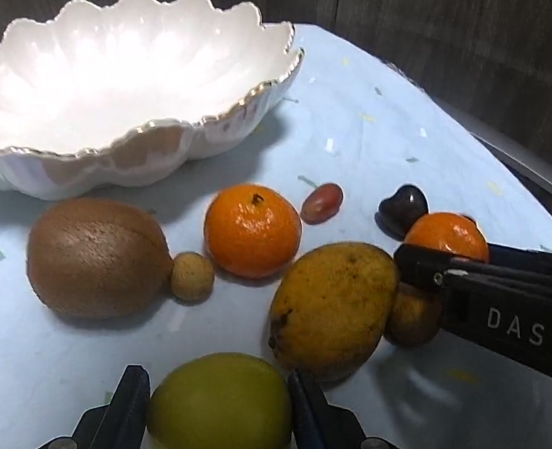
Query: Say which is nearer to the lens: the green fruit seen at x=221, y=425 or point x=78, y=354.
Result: green fruit seen at x=221, y=425
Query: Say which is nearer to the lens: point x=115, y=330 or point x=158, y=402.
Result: point x=158, y=402
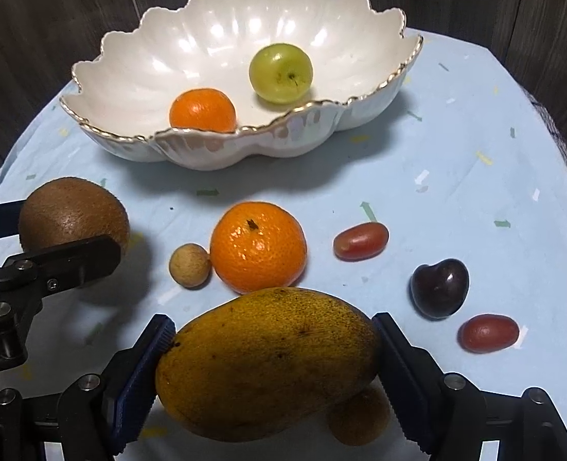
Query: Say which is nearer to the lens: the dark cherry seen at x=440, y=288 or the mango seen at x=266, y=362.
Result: mango
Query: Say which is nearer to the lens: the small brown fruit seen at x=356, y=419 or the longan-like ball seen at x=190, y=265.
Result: small brown fruit
